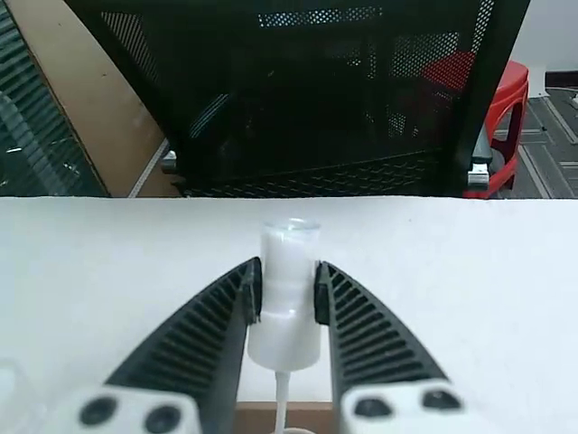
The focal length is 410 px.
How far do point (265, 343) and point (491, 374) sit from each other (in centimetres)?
20.4

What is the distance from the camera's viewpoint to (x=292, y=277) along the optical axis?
0.14m

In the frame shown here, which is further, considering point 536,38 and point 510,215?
point 536,38

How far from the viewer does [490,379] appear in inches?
10.71

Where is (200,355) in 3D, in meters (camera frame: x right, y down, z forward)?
(-0.022, 0.031, 0.093)

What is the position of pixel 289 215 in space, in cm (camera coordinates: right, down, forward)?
(-0.6, -0.2, 41.5)

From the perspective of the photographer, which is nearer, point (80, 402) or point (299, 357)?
point (80, 402)

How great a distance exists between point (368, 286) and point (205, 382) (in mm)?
267

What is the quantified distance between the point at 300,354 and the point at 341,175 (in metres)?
0.51

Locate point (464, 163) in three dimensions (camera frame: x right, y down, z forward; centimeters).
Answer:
(24.9, -8.0, 60.2)

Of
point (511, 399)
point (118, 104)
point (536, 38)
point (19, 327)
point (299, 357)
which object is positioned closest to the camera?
point (299, 357)

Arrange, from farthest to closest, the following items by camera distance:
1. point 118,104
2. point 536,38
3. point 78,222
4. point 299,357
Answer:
1. point 536,38
2. point 118,104
3. point 78,222
4. point 299,357

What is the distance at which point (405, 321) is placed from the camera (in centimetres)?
31.1

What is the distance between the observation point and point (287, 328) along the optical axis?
0.14 m

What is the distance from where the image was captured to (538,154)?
1.68m

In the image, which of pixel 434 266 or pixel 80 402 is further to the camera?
pixel 434 266

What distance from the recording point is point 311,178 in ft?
2.11

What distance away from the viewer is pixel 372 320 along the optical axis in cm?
10.6

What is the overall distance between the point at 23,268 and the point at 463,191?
57.9 cm

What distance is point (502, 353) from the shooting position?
28.5 cm

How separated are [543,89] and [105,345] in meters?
2.36

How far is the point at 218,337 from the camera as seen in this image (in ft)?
0.33

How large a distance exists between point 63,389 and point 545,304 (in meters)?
0.36
